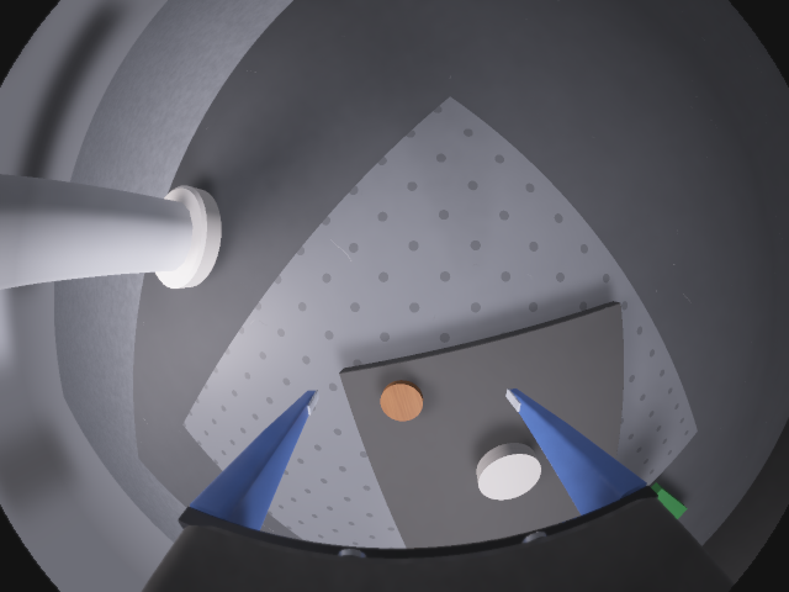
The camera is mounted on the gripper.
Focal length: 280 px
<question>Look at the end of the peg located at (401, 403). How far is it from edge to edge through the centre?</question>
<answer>27mm</answer>
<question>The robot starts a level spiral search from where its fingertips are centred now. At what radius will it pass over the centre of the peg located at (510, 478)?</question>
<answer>107mm</answer>
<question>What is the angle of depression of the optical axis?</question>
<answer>80 deg</answer>
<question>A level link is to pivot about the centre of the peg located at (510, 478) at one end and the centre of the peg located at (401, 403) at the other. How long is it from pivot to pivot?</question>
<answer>98mm</answer>
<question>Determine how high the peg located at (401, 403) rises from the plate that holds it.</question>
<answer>6mm</answer>
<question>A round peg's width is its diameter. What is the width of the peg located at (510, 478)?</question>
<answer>46mm</answer>
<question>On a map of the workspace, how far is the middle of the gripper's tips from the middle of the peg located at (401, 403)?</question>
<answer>27mm</answer>
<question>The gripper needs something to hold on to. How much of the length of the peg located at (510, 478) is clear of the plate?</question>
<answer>14mm</answer>
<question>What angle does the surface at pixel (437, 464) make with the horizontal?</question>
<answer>0 deg</answer>
